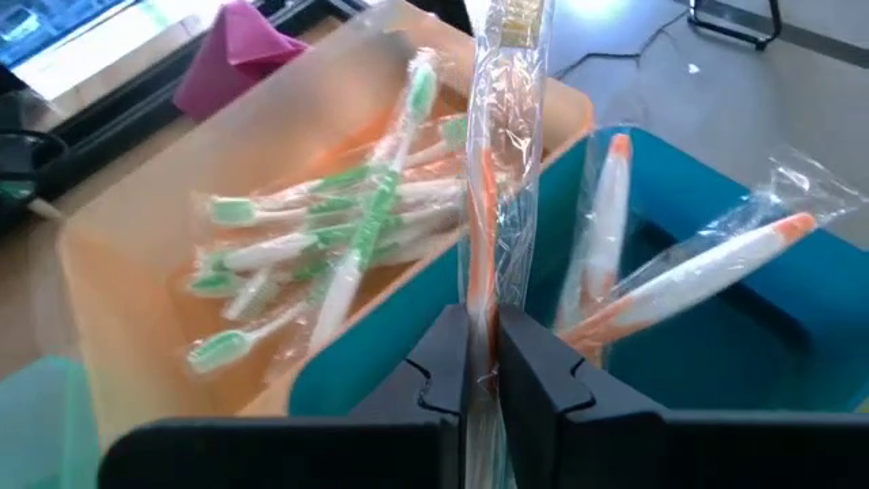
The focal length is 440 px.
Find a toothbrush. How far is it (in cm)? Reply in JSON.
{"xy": [716, 269], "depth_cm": 14.3}
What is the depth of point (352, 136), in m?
0.323
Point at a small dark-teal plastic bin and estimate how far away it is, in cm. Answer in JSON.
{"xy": [765, 351], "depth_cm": 18.2}
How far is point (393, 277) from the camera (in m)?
0.246
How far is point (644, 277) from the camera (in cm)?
15.8
